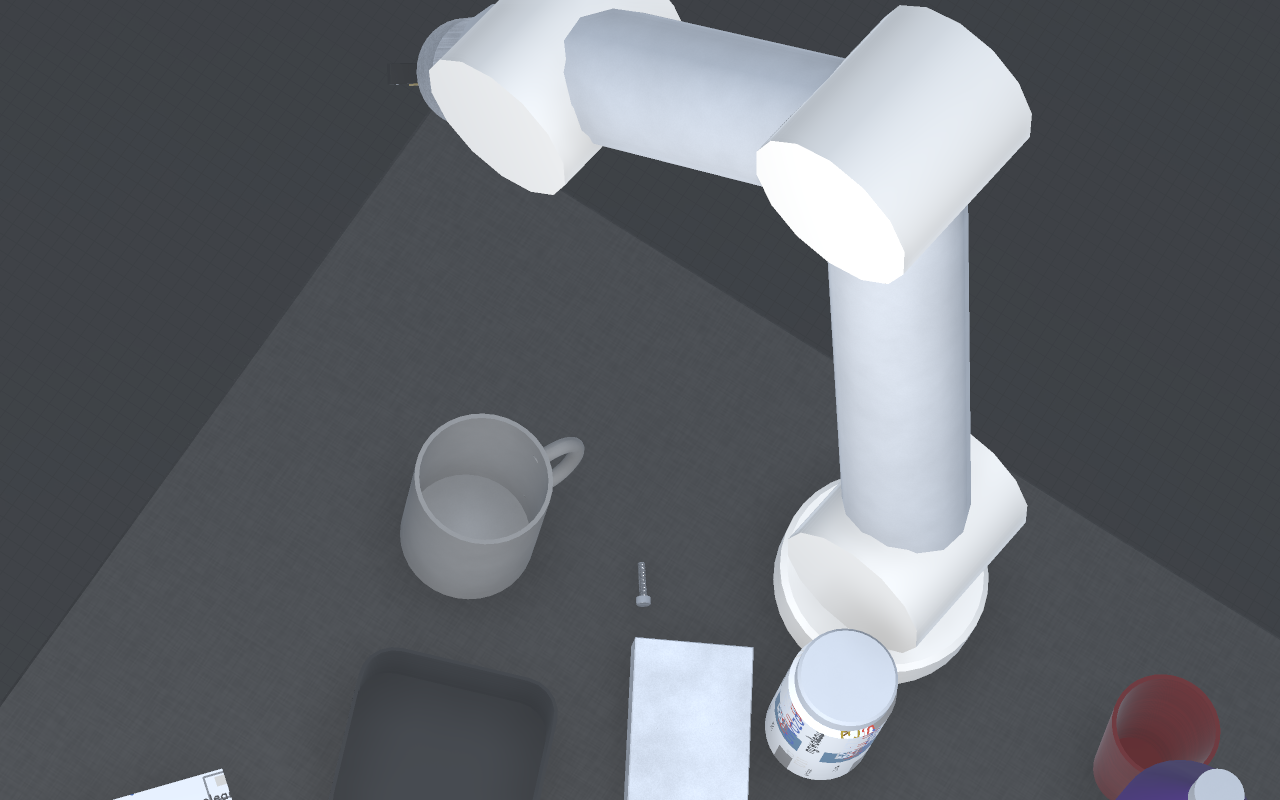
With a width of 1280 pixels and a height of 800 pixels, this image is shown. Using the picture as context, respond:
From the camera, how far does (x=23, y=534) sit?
373.8cm

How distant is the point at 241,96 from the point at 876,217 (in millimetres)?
1569

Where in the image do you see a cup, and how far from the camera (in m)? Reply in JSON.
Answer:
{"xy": [1155, 730], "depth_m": 2.920}

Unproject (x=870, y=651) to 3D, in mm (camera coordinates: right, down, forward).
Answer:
(145, 159, 2813)

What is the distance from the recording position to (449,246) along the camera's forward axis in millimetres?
3004

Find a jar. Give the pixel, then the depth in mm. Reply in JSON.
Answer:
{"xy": [832, 704], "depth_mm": 2797}

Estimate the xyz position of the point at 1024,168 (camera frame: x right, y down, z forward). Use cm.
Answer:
(34.4, -20.7, 398.9)

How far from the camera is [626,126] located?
2567 mm

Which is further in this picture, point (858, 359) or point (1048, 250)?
point (1048, 250)

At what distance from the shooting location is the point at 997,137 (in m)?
2.460

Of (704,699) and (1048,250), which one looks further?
(1048,250)

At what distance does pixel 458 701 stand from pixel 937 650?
1.030ft

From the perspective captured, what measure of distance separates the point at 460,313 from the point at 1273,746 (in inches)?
24.11

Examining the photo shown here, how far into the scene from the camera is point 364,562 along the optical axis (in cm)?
291.4

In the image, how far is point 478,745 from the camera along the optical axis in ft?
9.436

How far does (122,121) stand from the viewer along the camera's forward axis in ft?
12.753

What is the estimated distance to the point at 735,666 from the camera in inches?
114.15

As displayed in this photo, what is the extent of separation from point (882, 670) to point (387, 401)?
39.1 cm

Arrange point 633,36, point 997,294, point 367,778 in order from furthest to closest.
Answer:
point 997,294 → point 367,778 → point 633,36
